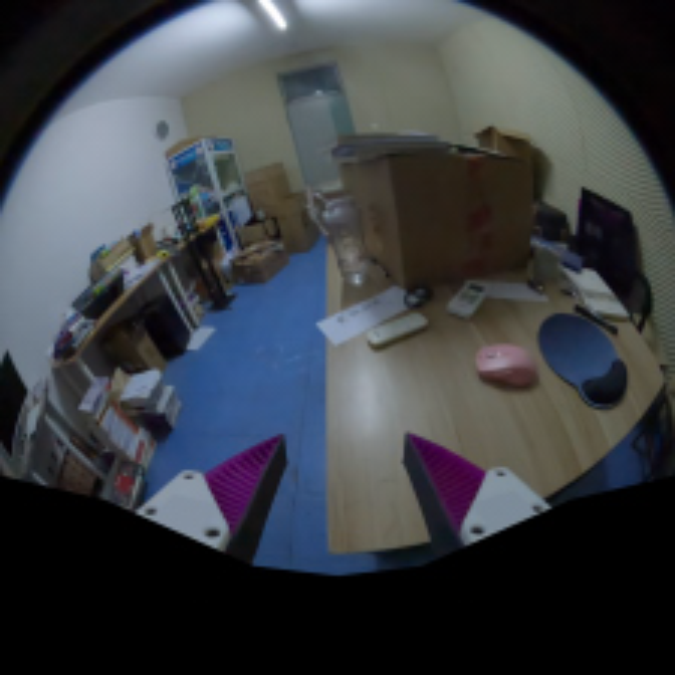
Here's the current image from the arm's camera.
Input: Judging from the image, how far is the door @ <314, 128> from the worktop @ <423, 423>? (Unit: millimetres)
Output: 3953 millimeters
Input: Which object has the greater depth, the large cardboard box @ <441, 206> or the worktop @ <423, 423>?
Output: The large cardboard box
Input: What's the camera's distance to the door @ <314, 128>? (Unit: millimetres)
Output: 2814 millimeters
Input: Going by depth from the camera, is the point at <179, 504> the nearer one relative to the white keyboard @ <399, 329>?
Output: Yes
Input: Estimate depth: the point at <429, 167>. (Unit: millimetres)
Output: 419 millimeters
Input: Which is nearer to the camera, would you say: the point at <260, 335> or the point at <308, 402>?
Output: The point at <308, 402>
